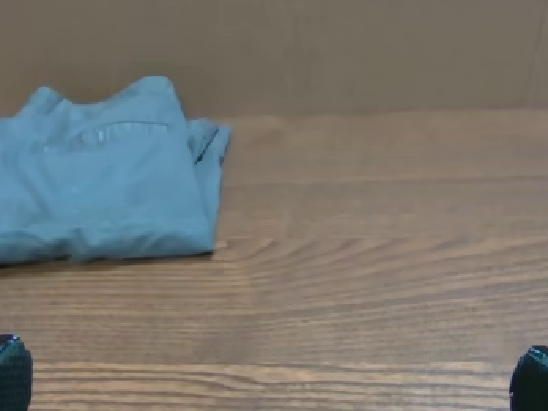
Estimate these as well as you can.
### is the gripper right of the fabric at [82, 183]
Yes.

### The fabric at [82, 183] — how far ahead of the fingertips along the approach axis? Answer in a sentence.
To be level with the fabric at [82, 183], the gripper must still advance 0.322 meters.

